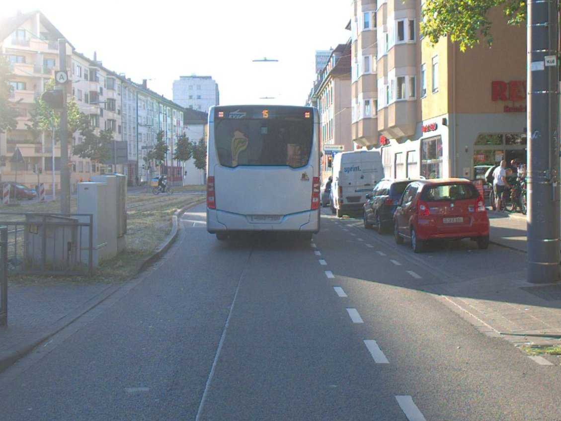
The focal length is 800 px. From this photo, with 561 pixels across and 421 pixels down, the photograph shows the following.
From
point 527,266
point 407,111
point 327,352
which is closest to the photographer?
point 327,352

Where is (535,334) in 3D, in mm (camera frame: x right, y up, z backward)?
(2568, -1189, -8083)

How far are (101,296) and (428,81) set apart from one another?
97.8ft

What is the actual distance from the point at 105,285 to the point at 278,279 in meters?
2.65

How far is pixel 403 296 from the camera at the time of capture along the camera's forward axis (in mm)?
10705

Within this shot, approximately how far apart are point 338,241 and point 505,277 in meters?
7.92

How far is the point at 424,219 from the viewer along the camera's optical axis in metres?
16.6

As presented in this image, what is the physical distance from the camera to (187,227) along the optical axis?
2538cm

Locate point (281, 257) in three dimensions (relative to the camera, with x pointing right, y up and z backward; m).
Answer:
(0.02, -0.88, -15.92)

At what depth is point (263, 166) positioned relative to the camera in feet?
56.7

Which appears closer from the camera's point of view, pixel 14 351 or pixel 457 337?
pixel 14 351

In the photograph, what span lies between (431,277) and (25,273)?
6.16 meters

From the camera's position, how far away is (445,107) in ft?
114

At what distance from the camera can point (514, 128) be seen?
3430cm

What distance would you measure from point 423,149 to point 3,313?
3387cm

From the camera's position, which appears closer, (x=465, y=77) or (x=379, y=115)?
(x=465, y=77)

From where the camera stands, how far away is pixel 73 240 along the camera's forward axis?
12.1 meters

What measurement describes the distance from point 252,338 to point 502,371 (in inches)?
98.8

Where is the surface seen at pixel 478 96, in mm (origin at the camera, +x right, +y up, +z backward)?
(8496, 4674, -34228)

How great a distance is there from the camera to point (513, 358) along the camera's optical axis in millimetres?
6951

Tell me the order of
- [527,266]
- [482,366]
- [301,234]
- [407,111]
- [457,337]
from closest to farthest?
[482,366] < [457,337] < [527,266] < [301,234] < [407,111]

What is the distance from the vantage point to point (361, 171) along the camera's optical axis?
31880 mm

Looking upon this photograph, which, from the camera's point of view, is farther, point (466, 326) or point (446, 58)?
point (446, 58)
